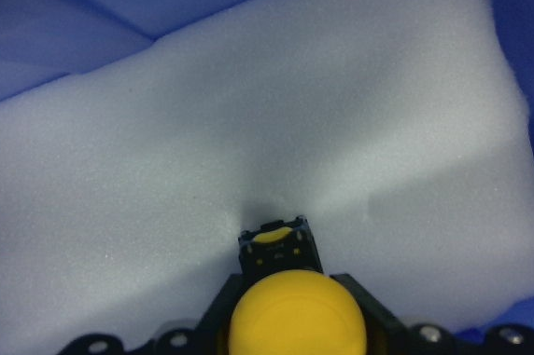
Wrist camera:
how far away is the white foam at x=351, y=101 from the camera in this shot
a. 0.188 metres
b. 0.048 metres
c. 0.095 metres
a.
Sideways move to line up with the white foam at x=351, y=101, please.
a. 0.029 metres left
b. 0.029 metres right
b.
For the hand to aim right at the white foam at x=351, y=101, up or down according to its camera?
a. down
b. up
b.
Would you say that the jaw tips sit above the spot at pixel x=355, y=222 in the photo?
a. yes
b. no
b.
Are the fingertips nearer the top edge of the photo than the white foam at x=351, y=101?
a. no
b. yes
a.
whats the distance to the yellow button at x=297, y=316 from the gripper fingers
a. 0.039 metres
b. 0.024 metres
a.
